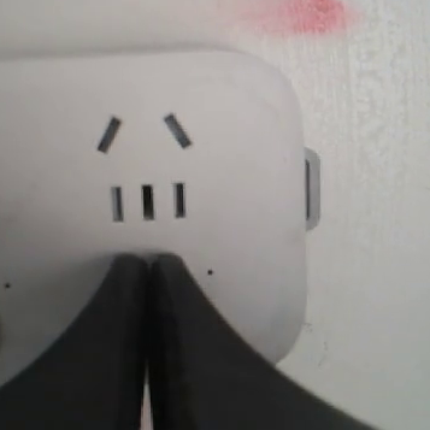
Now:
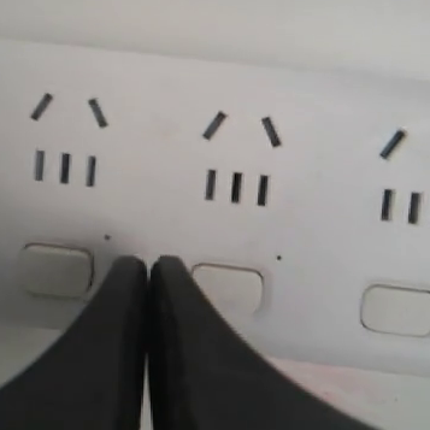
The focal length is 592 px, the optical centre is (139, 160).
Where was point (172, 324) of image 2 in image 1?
on the gripper
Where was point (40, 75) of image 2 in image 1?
out of view
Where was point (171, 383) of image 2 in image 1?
on the gripper
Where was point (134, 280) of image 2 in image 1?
on the gripper
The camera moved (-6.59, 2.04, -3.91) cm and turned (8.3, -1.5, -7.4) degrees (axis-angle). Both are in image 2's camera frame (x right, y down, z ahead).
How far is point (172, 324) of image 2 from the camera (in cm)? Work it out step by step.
In image 1: it moves with the camera, so can't triangulate
Estimated depth ≈ 8.9 cm
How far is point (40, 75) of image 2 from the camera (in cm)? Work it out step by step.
In image 1: out of view, so can't triangulate
Estimated depth ≈ 14.1 cm
